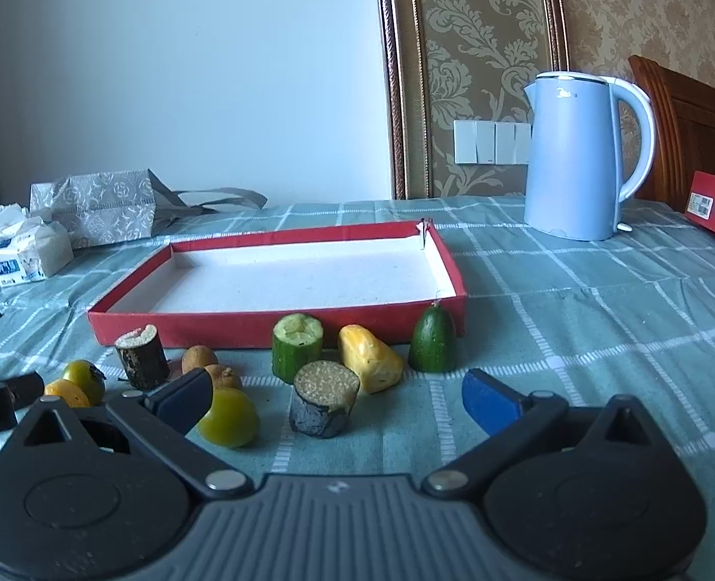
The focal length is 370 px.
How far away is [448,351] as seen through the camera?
24.0 cm

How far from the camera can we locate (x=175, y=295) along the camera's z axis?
0.365 metres

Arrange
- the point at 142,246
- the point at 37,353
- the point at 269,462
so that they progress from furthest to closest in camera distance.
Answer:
the point at 142,246
the point at 37,353
the point at 269,462

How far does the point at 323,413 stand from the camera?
0.189 meters

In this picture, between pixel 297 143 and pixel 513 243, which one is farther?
pixel 297 143

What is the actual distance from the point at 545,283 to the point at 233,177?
0.710m

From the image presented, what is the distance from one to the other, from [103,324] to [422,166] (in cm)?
63.4

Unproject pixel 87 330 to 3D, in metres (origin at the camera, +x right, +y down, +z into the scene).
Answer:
(-0.270, 0.043, 0.310)

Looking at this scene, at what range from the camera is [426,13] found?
23.40 inches

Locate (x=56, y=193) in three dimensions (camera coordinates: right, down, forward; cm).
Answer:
(-54.2, -17.2, 50.9)

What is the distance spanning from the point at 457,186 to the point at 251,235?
482 millimetres

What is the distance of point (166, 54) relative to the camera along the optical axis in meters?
0.685

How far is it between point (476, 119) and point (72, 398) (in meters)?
0.779

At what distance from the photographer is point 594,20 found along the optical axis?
23.88 inches

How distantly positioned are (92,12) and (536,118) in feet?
3.536

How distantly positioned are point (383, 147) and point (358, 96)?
12.5cm

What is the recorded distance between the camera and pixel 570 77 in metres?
0.387

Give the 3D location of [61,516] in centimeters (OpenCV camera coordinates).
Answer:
(-4.4, 3.5, 3.6)

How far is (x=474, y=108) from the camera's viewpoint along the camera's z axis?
0.679m

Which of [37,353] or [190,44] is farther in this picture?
[190,44]

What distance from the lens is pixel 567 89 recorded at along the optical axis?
39.9cm

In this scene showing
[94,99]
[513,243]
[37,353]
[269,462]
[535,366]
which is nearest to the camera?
[269,462]
